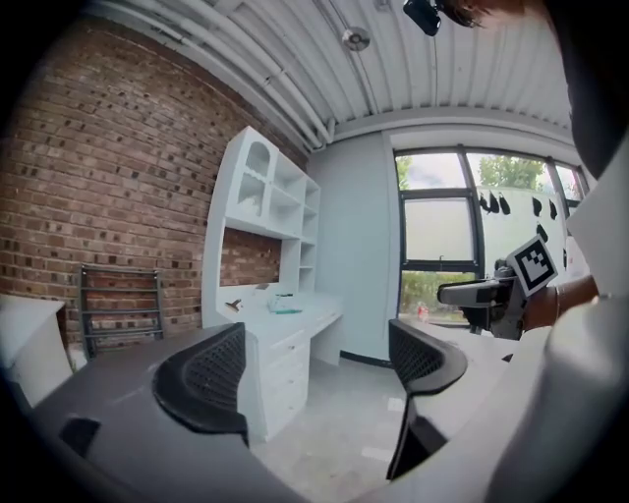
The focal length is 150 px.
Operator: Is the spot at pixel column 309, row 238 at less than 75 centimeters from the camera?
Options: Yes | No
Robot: No
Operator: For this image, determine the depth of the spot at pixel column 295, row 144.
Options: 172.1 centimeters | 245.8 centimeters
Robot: 172.1 centimeters
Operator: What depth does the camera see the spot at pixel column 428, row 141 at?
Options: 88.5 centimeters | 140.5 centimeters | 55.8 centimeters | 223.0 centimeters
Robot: 140.5 centimeters
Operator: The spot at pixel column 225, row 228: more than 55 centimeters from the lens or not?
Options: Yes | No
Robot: Yes
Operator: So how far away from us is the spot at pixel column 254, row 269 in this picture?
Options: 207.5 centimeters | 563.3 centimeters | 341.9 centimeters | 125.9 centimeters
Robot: 125.9 centimeters
